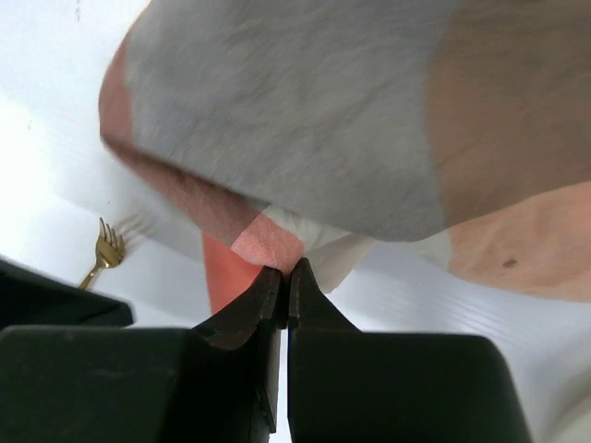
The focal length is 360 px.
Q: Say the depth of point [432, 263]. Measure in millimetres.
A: 193 mm
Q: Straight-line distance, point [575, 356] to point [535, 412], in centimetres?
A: 4.3 cm
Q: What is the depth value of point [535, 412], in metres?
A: 0.207 m
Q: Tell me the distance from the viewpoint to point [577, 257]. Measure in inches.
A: 6.7 in
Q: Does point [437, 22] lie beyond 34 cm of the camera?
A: no
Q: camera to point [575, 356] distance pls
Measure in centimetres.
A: 19.2 cm
